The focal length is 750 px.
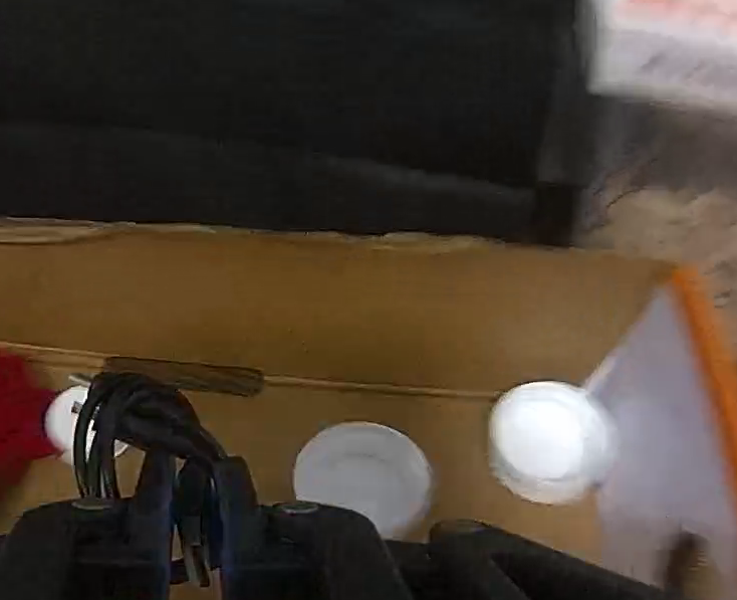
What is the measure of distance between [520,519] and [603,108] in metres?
0.128

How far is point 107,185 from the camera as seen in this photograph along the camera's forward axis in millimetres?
282

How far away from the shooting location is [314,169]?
0.261 meters

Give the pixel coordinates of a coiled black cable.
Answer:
[144,421]

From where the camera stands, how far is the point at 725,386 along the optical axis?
186 millimetres

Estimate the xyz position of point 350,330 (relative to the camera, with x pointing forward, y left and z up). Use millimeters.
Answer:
(231, 5, -9)

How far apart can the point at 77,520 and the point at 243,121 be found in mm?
189

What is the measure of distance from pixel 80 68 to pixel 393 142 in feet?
0.379

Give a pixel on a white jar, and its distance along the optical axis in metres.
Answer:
(548, 443), 0.229 metres

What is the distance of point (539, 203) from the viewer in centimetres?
25.4

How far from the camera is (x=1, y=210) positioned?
29.9 centimetres

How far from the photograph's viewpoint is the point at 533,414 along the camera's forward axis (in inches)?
9.26

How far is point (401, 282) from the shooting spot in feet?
0.716

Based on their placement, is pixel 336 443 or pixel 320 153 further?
pixel 320 153

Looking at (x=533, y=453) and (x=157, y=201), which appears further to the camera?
(x=157, y=201)

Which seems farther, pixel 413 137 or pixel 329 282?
pixel 413 137

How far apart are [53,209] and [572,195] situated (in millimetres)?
208

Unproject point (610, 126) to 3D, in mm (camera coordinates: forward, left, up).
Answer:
(228, -80, 54)

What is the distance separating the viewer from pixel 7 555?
0.240ft
